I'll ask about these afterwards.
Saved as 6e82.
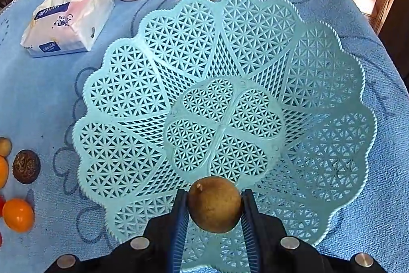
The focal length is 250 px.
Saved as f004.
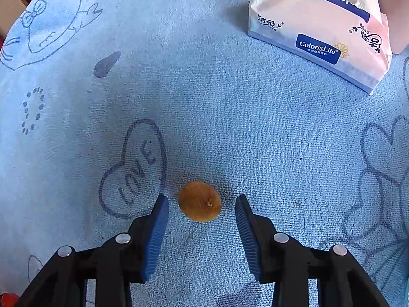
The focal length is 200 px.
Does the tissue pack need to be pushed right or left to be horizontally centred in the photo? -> left
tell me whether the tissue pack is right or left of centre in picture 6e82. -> left
